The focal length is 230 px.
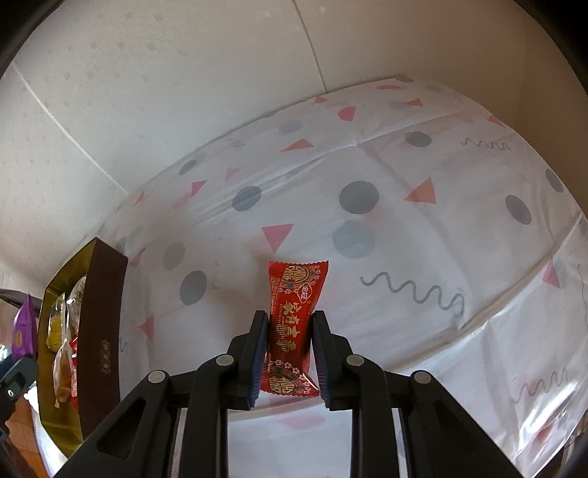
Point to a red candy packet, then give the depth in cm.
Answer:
[294, 324], 10.6 cm

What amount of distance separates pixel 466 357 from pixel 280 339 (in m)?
0.101

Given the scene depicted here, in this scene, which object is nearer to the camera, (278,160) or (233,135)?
(278,160)

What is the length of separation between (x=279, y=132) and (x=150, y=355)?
264 millimetres

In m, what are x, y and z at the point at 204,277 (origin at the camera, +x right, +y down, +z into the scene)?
(-0.067, 0.020, 0.169)

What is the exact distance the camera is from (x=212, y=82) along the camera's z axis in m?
0.223

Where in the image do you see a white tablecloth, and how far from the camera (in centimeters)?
(404, 239), 13.1 centimeters

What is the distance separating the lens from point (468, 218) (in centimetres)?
11.8

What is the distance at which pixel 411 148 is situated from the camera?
0.165 metres

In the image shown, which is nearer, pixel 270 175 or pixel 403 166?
pixel 403 166

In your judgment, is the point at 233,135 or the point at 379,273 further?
the point at 233,135

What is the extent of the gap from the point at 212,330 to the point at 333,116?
9.77 inches

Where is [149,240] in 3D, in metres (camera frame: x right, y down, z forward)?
(-0.159, -0.013, 0.222)

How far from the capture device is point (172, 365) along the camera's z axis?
0.139 meters

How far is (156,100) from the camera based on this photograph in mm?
219

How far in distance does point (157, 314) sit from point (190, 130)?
0.258 m

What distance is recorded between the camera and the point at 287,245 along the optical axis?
0.519 ft

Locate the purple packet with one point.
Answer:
[24,331]

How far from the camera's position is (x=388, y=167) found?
163 mm

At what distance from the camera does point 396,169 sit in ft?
0.521
